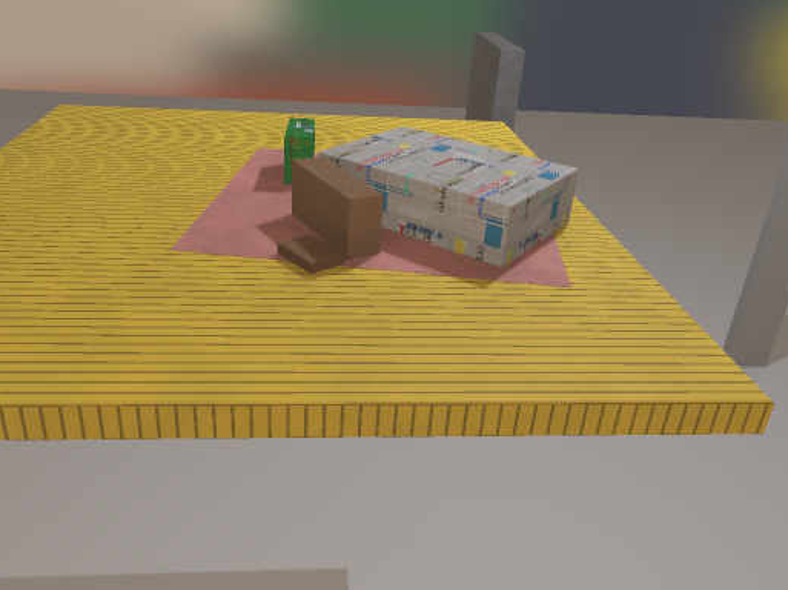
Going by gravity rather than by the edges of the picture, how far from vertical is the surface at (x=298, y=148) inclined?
0°
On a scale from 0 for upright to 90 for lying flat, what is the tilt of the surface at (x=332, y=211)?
0°
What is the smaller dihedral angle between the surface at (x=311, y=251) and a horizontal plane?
1°
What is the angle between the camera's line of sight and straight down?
62°
